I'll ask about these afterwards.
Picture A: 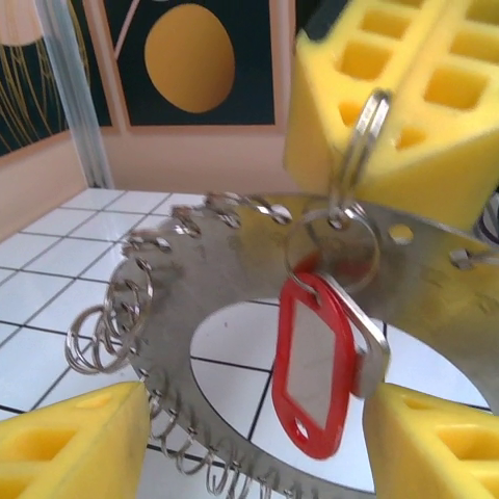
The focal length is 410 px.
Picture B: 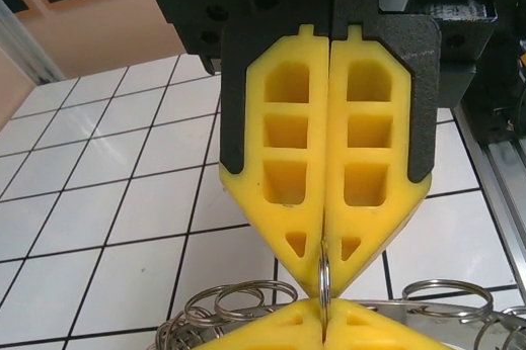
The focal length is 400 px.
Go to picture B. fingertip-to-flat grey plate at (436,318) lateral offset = Right 8 cm.
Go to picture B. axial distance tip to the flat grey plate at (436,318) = 14 cm.
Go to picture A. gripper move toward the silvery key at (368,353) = Right 2 cm, up 2 cm and back 1 cm.
